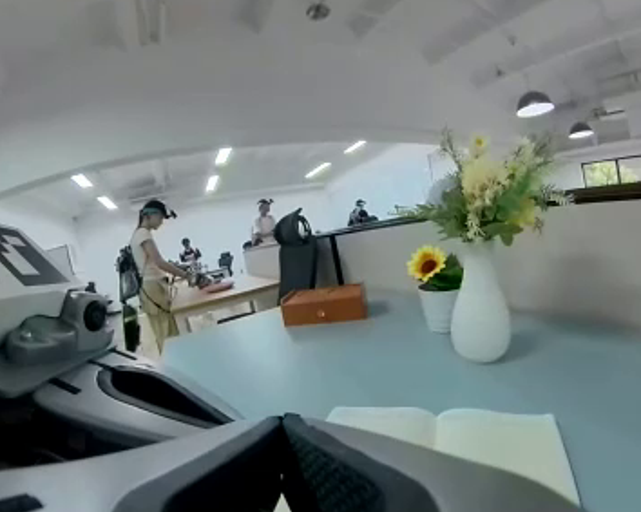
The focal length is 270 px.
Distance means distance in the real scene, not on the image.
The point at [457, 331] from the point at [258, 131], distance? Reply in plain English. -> Around 111.3 in.
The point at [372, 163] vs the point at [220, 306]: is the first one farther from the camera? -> yes
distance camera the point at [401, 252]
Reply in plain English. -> Depth: 36.0 in.
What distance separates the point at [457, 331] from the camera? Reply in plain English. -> Depth: 17.3 in.
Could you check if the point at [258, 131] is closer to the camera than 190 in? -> yes
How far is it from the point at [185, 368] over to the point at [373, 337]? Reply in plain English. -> My estimate is 18.0 in.
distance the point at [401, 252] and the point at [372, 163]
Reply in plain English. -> Around 199.0 in, point to point.
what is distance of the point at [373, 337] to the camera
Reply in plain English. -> Close to 23.7 in.
